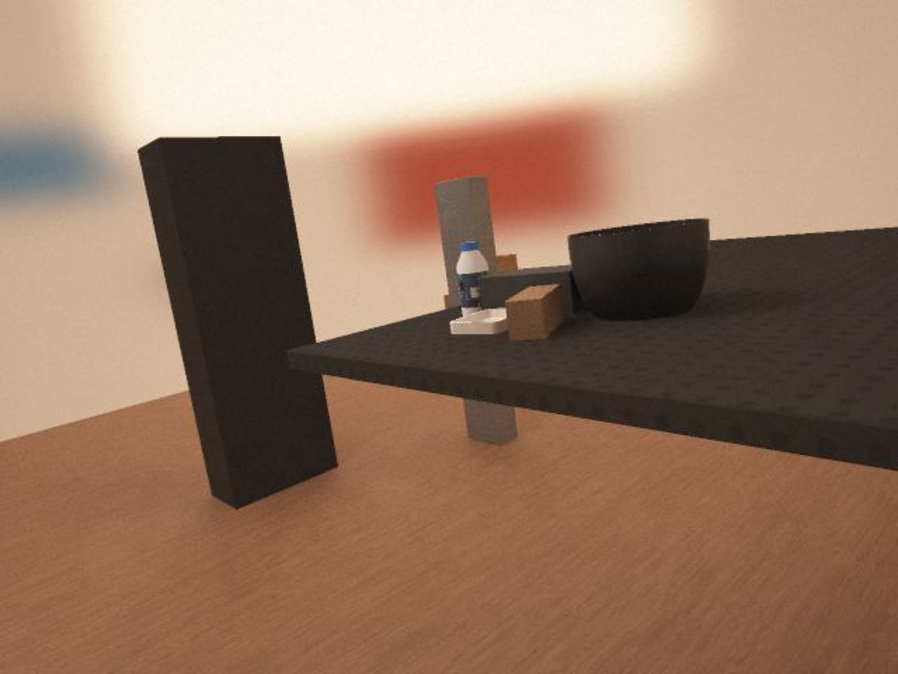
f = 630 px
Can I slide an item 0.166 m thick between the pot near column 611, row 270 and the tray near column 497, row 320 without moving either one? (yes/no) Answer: no
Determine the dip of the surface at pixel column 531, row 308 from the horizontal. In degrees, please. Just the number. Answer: 90
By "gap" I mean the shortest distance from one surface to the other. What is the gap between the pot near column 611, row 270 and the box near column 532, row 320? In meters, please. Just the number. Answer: 0.020
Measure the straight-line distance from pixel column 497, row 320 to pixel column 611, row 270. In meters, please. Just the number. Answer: 0.207
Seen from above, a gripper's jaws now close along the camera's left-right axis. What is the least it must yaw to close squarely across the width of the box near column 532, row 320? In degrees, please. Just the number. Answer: 22
